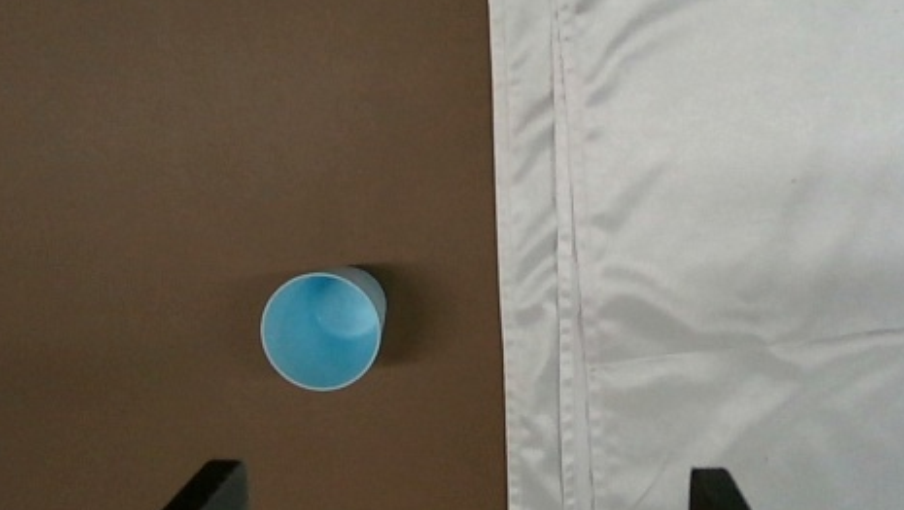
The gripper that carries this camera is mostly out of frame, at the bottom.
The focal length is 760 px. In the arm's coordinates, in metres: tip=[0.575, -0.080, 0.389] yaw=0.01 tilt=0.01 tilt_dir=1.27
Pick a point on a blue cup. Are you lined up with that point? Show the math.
Blue cup: at (323, 320)
Where the gripper would land: (502, 260)
Gap right in the picture ≈ -0.133 m
Gap up in the picture ≈ -0.043 m
Picture right, in the arm's axes = (cos(yaw), sin(yaw)) = (cos(0.01), sin(0.01)) = (1.000, 0.010)
Picture up, in the arm's axes = (-sin(yaw), cos(yaw)) = (-0.010, 1.000)
Move = gap right · picture right + gap up · picture up = -0.133 · (1.000, 0.010) + (-0.043) · (-0.010, 1.000) = (-0.133, -0.044) m
New position = tip + move = (0.575, -0.080) + (-0.133, -0.044) = (0.442, -0.124) m
Distance to move = √((-0.133)² + (-0.044)²) = 0.140 m
Lined up (within 0.02 m)? 0.140 ≥ 0.02, so no
